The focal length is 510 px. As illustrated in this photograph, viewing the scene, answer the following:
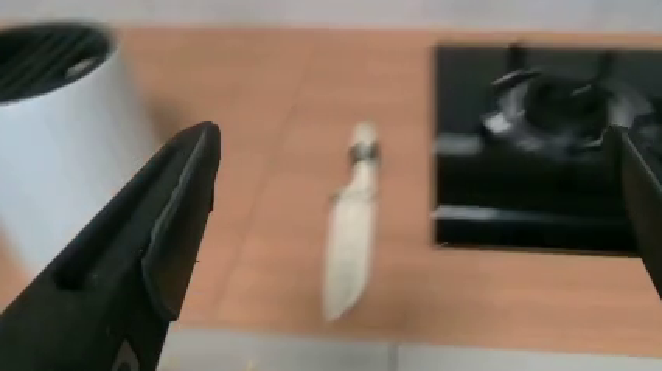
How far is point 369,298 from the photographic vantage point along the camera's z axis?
48.2 cm

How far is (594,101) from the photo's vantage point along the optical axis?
62.5 centimetres

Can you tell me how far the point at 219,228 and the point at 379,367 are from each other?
22.0cm

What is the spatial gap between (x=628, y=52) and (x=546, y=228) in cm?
40.7

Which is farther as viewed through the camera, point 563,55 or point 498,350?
point 563,55

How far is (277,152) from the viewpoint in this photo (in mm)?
627

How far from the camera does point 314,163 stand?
60.9 centimetres

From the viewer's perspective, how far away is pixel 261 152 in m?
0.63

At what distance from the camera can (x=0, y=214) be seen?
1.452 ft

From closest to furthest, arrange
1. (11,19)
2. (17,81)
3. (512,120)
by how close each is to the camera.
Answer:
(17,81) → (512,120) → (11,19)

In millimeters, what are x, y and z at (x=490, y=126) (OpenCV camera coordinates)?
(203, -75, 629)

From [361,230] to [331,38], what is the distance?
40.9 cm

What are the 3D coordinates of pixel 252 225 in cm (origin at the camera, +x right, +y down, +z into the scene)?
(-8.1, 4.1, 55.1)

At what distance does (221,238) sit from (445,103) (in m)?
0.34

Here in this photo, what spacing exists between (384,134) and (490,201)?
6.33 inches

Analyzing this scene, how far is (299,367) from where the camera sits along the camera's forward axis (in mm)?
438

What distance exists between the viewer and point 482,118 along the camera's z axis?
0.64 metres

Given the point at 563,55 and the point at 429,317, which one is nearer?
the point at 429,317

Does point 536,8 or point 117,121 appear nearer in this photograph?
point 117,121

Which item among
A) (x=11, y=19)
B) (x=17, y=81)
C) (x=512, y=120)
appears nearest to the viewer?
(x=17, y=81)

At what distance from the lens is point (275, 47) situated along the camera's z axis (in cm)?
79.6

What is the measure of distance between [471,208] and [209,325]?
28.5cm

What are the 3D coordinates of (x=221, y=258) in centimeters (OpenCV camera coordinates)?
(-10.6, 7.1, 52.3)
